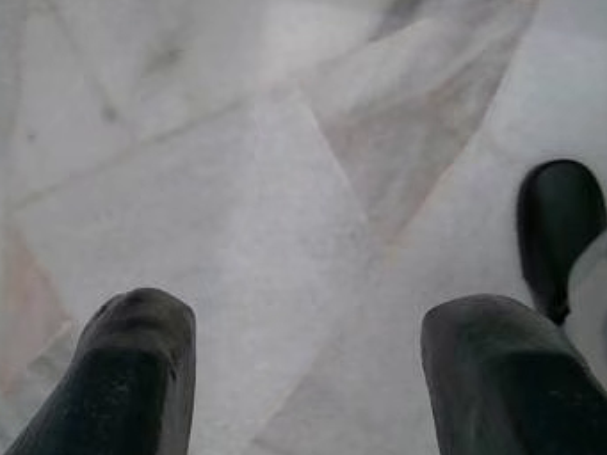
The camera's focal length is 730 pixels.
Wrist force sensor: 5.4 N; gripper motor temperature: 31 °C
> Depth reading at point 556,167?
60.7 cm
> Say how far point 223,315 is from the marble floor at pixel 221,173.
12.9 cm
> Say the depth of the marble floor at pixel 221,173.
64.8 cm
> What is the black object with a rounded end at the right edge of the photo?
It looks like a black shoe or slipper.
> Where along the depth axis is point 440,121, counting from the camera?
62.6 cm
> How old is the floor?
Can't tell from the photo.
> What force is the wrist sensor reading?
The wrist force sensor reads 5.4 N.
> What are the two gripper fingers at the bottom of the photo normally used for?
They are normally used for grasping and holding objects.
